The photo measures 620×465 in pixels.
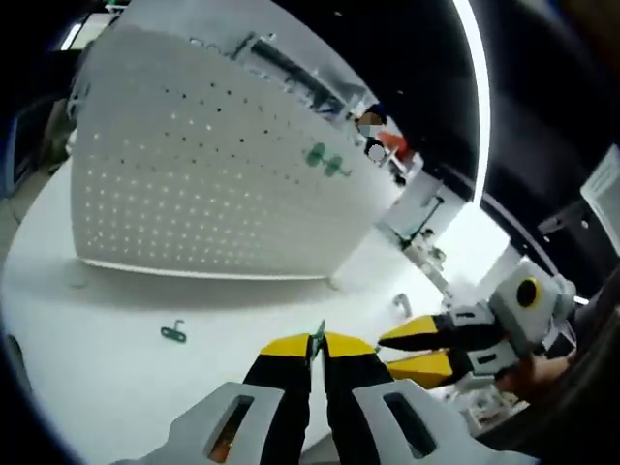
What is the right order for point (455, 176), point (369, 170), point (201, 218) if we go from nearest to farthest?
point (201, 218) → point (369, 170) → point (455, 176)

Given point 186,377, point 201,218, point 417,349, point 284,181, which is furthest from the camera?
point 284,181

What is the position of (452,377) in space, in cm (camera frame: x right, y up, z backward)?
(9.5, -9.5, -9.1)

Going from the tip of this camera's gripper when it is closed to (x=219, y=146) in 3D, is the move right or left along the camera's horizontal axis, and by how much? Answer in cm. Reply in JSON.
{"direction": "left", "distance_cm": 12.4}

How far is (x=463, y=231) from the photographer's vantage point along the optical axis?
418.5 cm

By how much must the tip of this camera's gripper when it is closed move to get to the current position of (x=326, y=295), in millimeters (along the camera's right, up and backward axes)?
(45, -126, -474)

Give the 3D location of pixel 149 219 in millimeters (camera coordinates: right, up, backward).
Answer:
(-249, 27, -241)

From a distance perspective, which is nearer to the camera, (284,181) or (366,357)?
(366,357)

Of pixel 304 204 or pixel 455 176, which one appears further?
pixel 455 176

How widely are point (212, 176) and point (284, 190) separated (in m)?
0.130

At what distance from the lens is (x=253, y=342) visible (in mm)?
333

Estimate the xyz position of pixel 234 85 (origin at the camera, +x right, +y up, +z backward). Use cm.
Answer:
(-9.7, 18.8, -19.2)

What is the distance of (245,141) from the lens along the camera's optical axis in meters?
0.256

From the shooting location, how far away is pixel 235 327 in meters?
0.336

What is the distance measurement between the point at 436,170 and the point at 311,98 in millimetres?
3839

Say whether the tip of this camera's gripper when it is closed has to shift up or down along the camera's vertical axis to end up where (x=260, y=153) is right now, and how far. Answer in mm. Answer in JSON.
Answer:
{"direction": "up", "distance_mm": 174}

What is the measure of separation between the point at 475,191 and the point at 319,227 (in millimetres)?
5020

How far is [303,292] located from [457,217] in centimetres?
538.0

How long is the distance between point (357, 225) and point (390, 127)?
414.9 centimetres

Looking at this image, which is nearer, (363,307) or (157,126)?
(157,126)

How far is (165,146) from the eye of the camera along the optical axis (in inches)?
7.64

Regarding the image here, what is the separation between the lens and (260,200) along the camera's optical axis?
33.9cm

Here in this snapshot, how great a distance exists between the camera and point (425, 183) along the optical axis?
4734 mm

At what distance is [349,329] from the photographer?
522 mm

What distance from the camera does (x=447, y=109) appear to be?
2.160m

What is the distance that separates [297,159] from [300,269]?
32.4 centimetres

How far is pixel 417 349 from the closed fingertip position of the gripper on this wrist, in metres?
0.093
